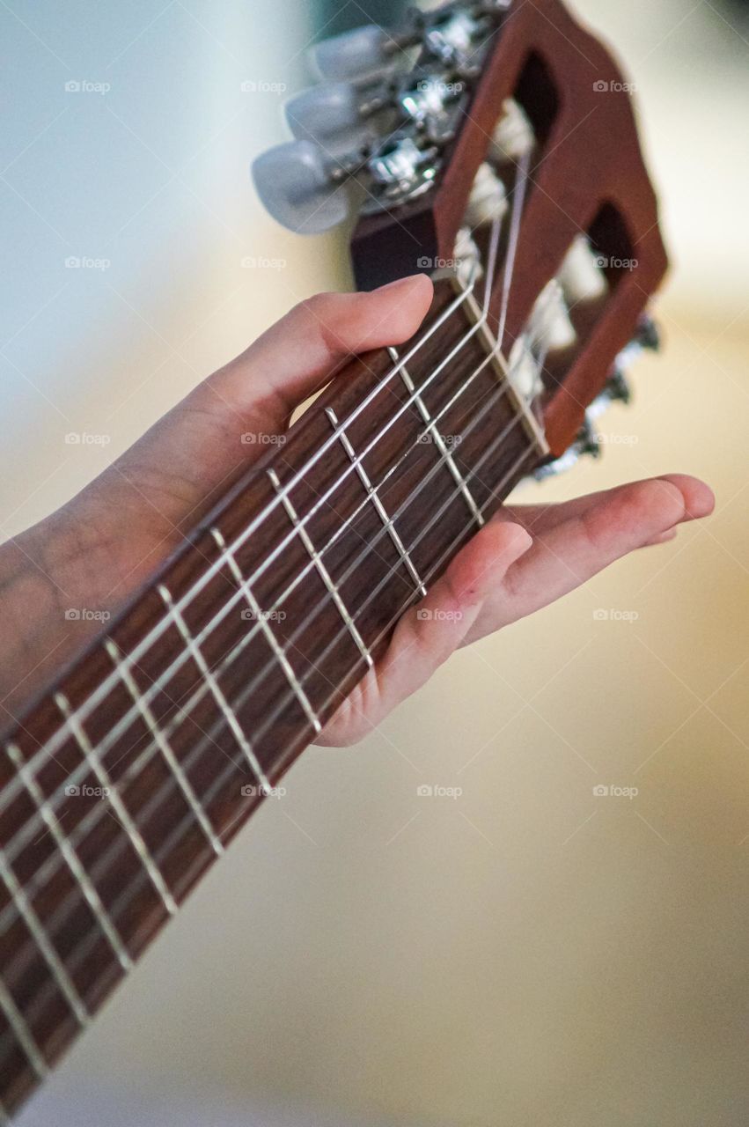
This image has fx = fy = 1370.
Prompt: teleop here, will the tuning peg @ (302, 187) fit between the pads at 0.04m open?
1: Yes
2: No
Response: 1

Prompt: Report the depth value at the tuning peg @ (302, 187).
1: 0.561m
2: 0.301m
3: 1.044m
4: 0.162m
Response: 2

